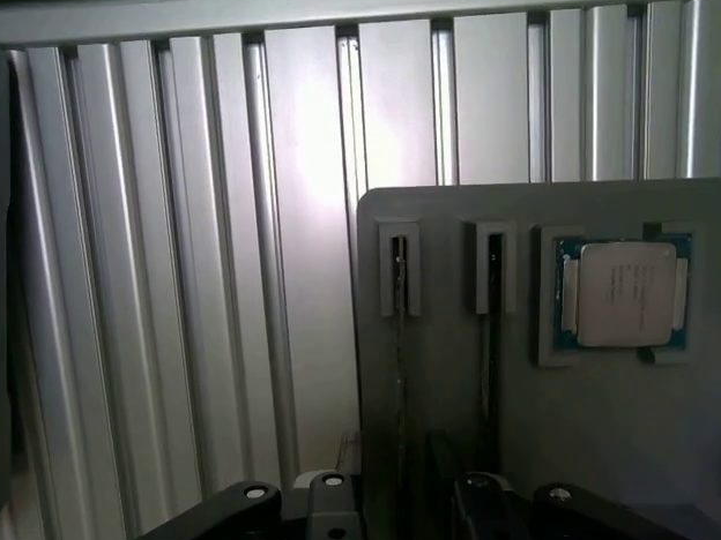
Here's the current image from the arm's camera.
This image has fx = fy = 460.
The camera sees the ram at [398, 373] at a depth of 197 millimeters.
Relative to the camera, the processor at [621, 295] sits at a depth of 178 millimeters.
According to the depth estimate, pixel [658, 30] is 187 millimeters from the camera.
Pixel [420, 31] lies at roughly 189 millimeters from the camera.
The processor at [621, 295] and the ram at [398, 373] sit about 95 millimeters from each other.
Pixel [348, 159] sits 197 millimeters from the camera.
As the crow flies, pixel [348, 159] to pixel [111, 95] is 106 millimeters.
